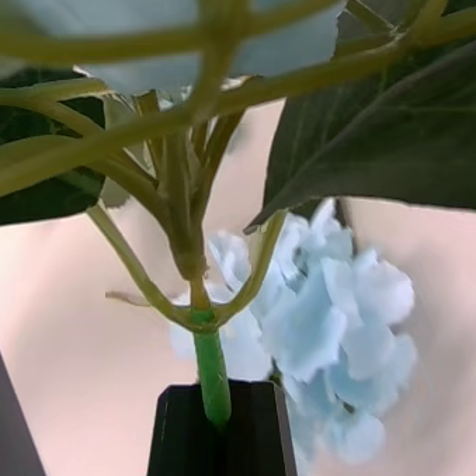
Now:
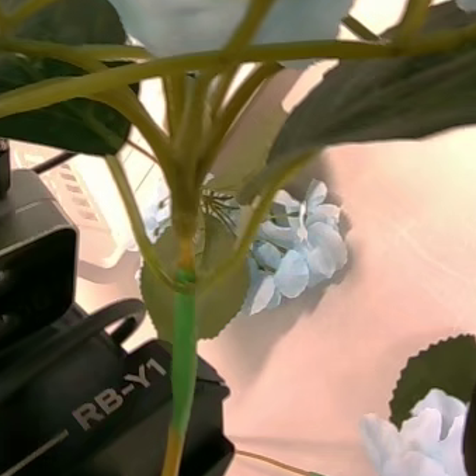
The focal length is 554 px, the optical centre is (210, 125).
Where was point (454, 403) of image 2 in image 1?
[300, 220]
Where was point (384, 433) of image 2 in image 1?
[232, 242]
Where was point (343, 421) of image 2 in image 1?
hidden
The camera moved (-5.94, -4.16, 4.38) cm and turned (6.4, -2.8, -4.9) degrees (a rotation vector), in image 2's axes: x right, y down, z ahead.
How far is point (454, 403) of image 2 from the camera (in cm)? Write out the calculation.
Same point in image 1: (300, 220)
Lens distortion: small
Without the rotation = (300, 220) rotated by (-6.4, 2.8, 4.9) degrees = (319, 295)
Parallax in x = 319 − 454 = -135 px
Pixels from centre = 319 − 210 = 109 px
Depth = (focal length × move right − pixels from centre × move ahead) ÷ parallax = (554 × (-5.94) − 109 × 4.38) ÷ (-135) = (-3290.76 − 477.42) ÷ (-135) = -3768.18 ÷ (-135) = 27.9 cm
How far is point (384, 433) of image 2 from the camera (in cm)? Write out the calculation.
Same point in image 1: (232, 242)
Lens distortion: small
Without the rotation = (232, 242) rotated by (-6.4, 2.8, 4.9) degrees = (247, 312)
Parallax in x = 247 − 384 = -137 px
Pixels from centre = 247 − 210 = 37 px
Depth = (focal length × move right − pixels from centre × move ahead) ÷ parallax = (554 × (-5.94) − 37 × 4.38) ÷ (-137) = (-3290.76 − 162.06) ÷ (-137) = -3452.82 ÷ (-137) = 25.2 cm
